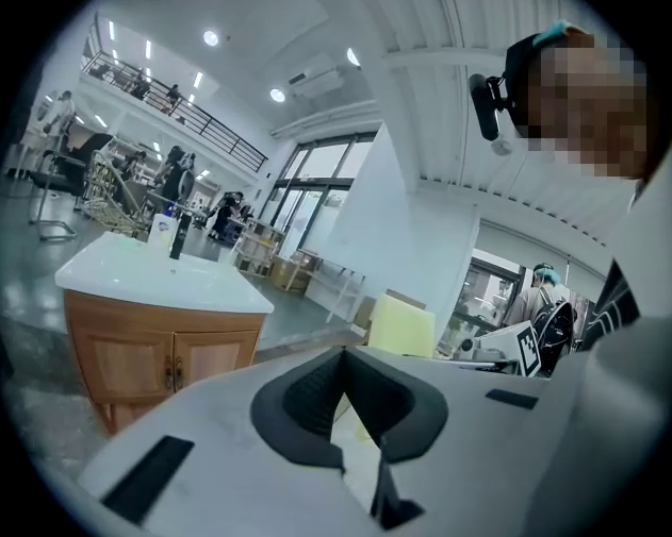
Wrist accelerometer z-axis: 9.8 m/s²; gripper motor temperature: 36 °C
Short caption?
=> Gripper near a sink in a bright workspace
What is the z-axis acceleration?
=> The z-axis acceleration reads 9.8 m/s².
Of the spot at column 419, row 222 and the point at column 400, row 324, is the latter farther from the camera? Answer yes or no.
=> no
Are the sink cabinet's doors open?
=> No, the cabinet doors are closed.
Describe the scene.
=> A wide, fisheye view shows a bright indoor space with white walls, tall windows and a railed upper level. A white sink on a wooden cabinet stands on the left, with chairs and equipment behind it. Black gripper jaws are in the foreground, and a person with a blurred face leans in at the upper right.
